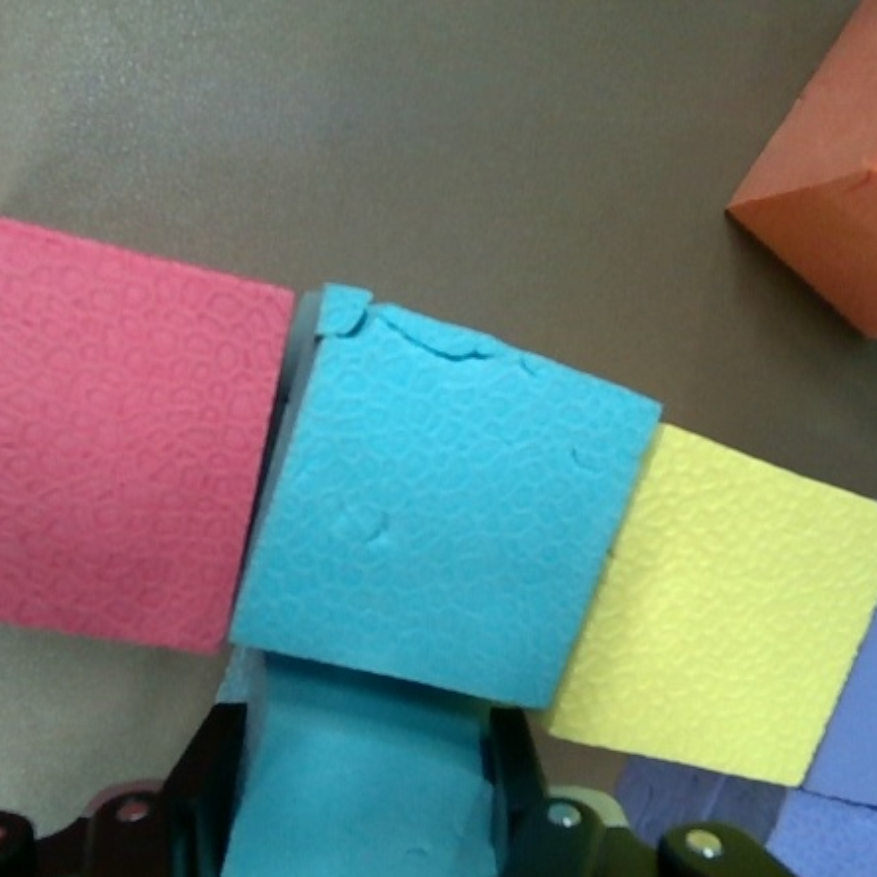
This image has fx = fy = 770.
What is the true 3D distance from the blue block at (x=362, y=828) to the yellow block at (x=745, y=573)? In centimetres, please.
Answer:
roughly 8.2 cm
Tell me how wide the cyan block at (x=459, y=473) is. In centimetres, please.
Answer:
Approximately 5.7 cm.
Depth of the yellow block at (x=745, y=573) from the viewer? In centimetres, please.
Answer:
It's about 13.9 cm away.
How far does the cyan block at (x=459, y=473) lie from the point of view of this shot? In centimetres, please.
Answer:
12.4 cm, roughly.
